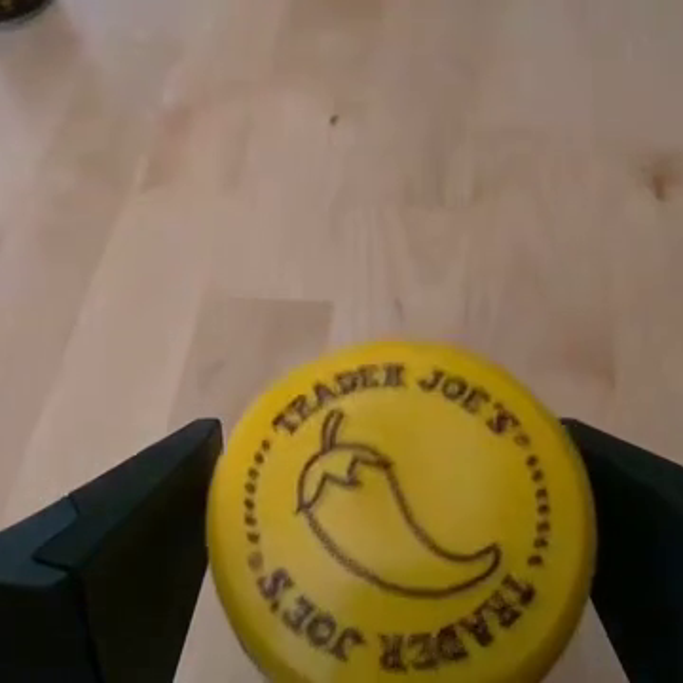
**Question:** Report fingertip-to-yellow lid located at (405,541) range. (in centimeters)
**Answer:** 4.0

